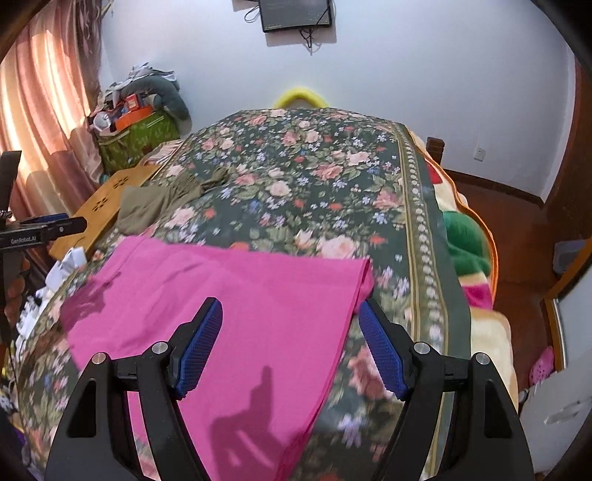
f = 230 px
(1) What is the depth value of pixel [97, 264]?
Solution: Pixel [97, 264] appears at a camera distance of 0.406 meters.
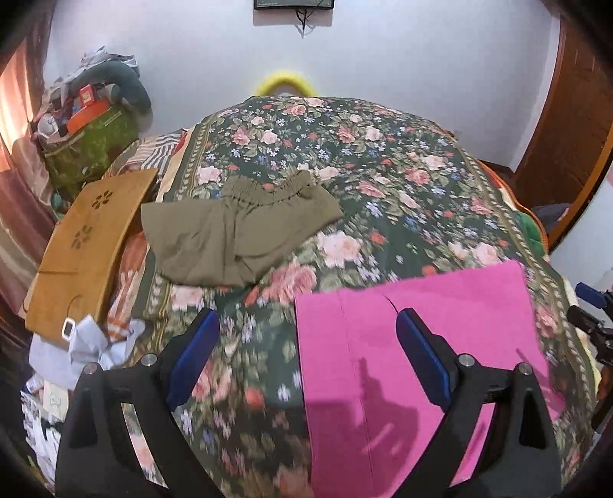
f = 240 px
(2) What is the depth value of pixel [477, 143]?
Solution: Pixel [477, 143] appears at a camera distance of 1.444 meters.
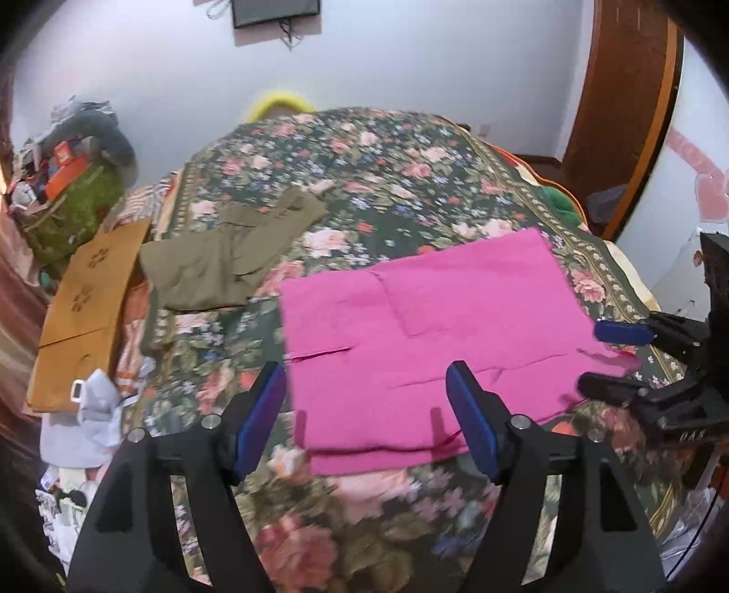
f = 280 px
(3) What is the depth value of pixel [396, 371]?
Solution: Pixel [396, 371] appears at a camera distance of 0.194 meters.
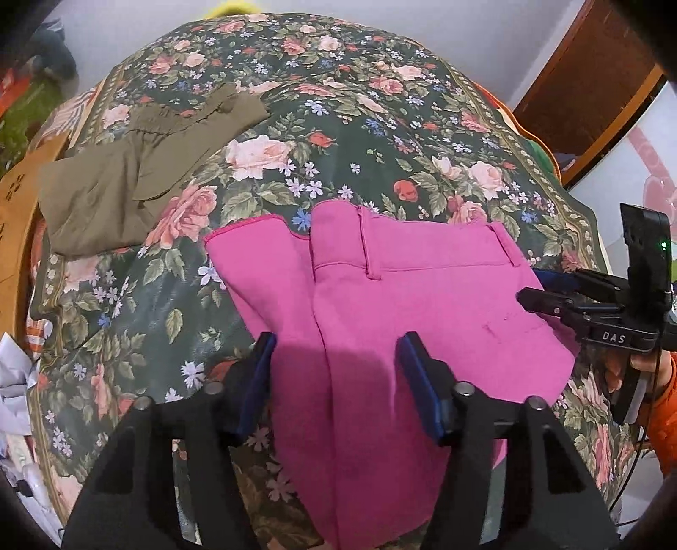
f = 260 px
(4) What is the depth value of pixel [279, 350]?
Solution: Pixel [279, 350] appears at a camera distance of 0.105 meters.
